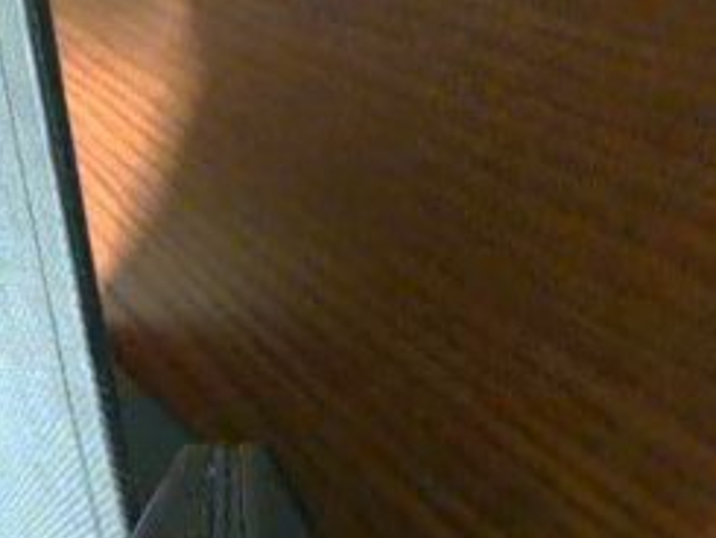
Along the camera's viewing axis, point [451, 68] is 211 mm out.
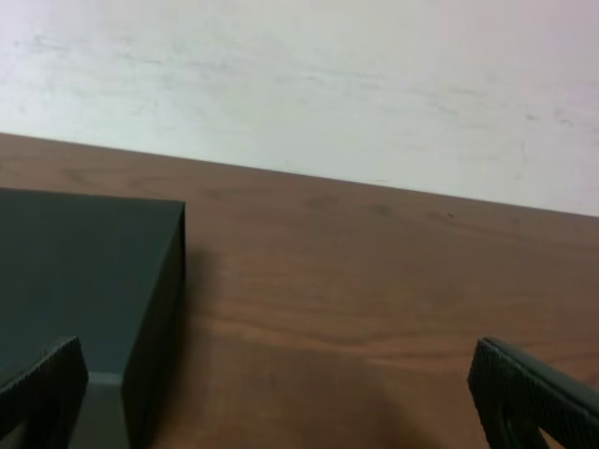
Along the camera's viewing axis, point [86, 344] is 198 mm out.
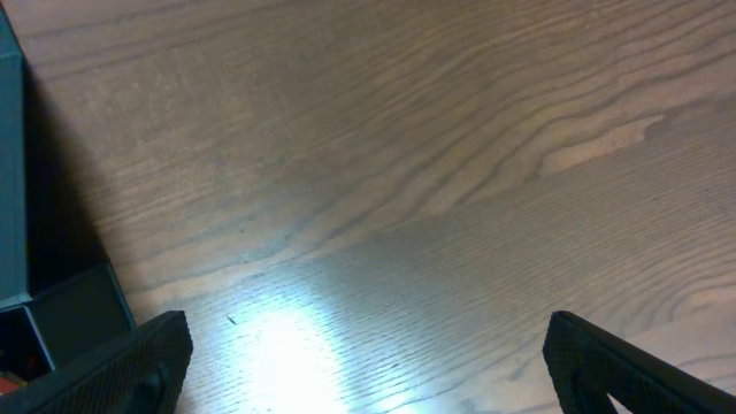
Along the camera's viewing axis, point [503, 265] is 333 mm out.
